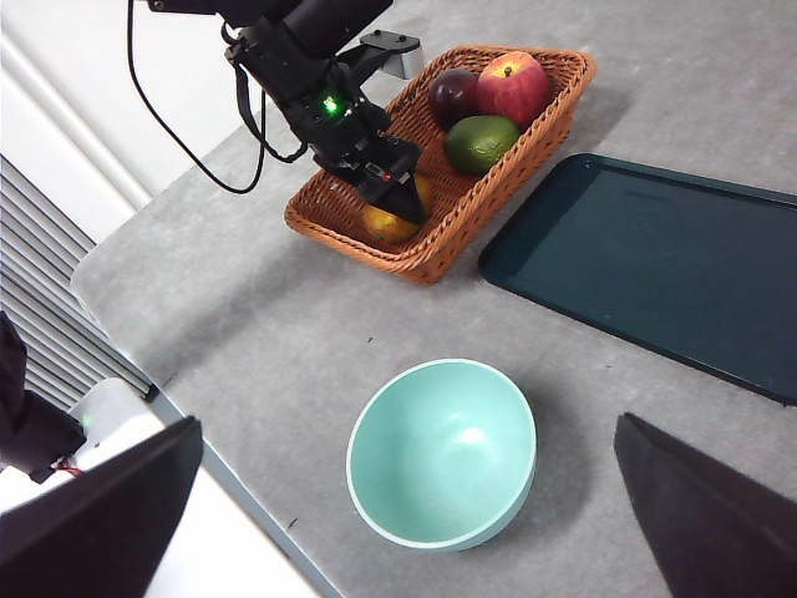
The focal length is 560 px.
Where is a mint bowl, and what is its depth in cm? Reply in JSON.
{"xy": [441, 455], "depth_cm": 38.8}
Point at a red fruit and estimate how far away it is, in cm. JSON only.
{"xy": [514, 87], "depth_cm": 51.7}
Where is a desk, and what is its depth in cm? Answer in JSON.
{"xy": [248, 312], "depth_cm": 56.8}
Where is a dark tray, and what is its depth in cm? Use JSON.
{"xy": [660, 268], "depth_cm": 42.1}
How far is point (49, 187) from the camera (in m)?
1.310
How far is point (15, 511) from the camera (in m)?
0.084
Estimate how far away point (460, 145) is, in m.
0.524
